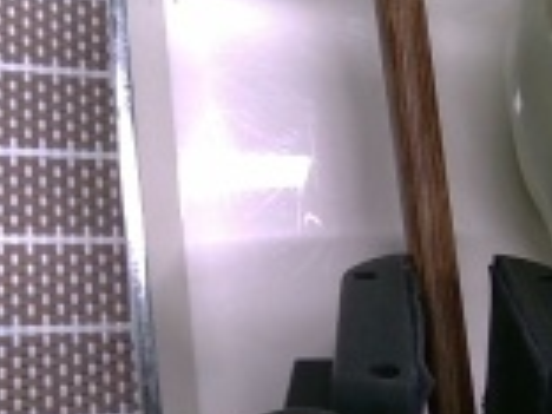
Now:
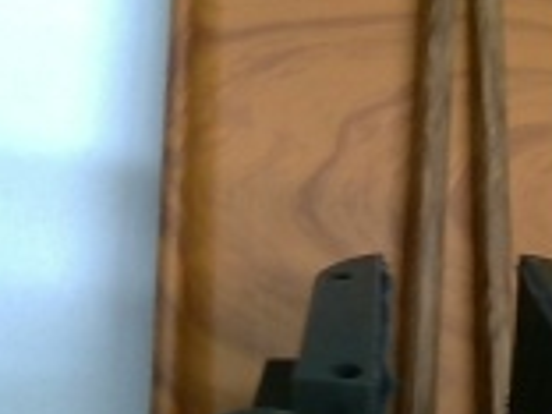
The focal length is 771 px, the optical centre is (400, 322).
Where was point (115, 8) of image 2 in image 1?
out of view
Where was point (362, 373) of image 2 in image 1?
on the gripper
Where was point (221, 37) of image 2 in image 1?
out of view
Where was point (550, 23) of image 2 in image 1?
out of view
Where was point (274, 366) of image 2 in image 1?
on the gripper
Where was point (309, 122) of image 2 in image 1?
out of view
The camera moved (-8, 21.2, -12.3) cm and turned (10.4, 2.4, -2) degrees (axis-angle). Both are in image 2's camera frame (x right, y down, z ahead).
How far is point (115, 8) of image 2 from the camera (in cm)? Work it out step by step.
In image 1: out of view, so can't triangulate
Depth ~ 13.1 cm
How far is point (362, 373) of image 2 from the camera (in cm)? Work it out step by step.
In image 1: it moves with the camera, so can't triangulate
Depth ~ 7.9 cm
